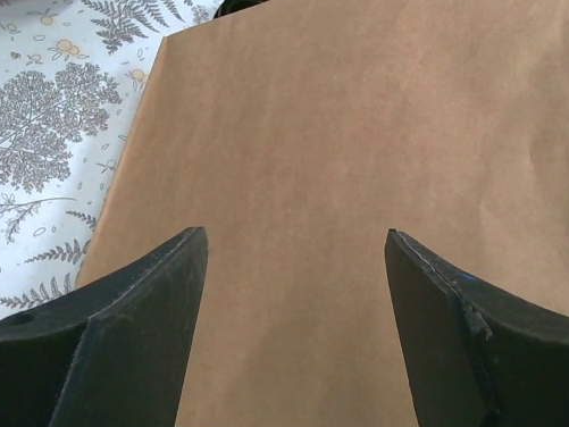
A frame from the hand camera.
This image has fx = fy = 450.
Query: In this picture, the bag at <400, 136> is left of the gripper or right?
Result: Right.
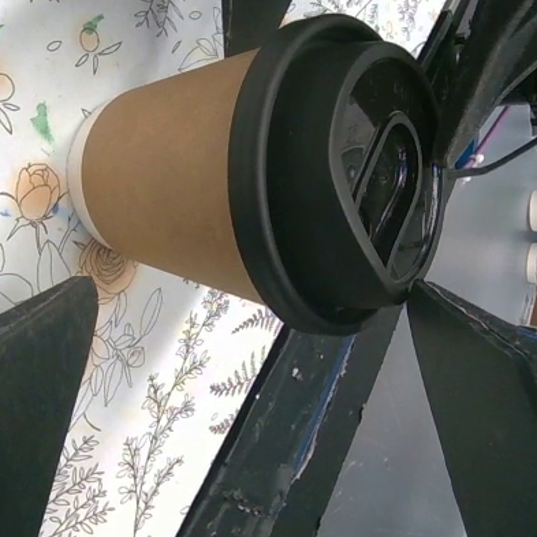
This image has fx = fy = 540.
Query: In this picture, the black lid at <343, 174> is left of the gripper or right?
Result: Right.
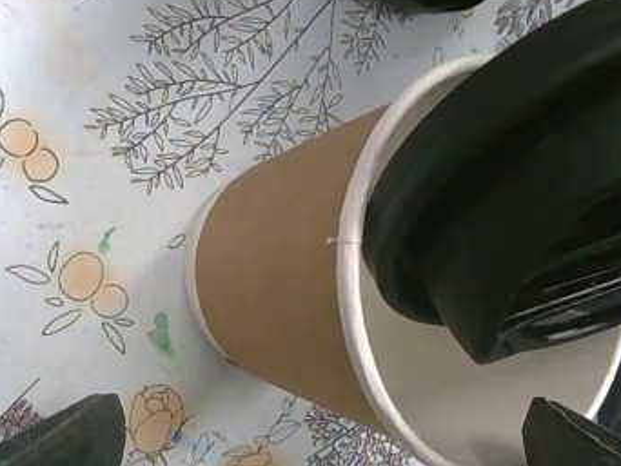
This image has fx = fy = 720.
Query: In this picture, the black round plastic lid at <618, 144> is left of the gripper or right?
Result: Right.
